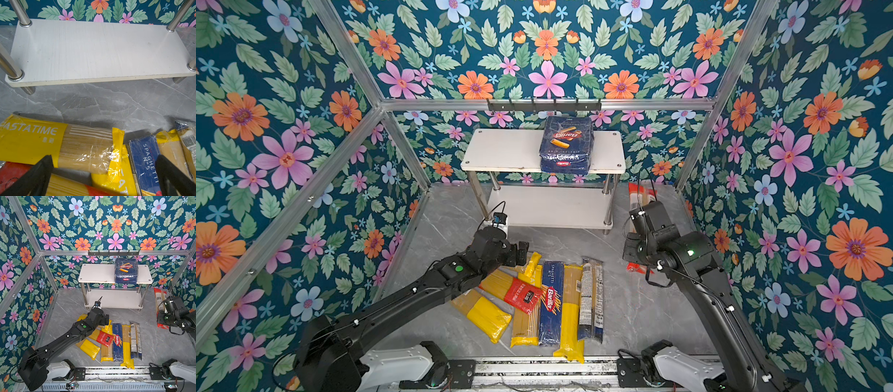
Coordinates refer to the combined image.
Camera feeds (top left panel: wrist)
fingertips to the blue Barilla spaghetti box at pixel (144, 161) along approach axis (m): 0.088
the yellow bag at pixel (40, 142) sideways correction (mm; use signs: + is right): -123
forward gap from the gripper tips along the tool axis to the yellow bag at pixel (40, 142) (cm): 9.5
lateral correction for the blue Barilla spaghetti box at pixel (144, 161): right
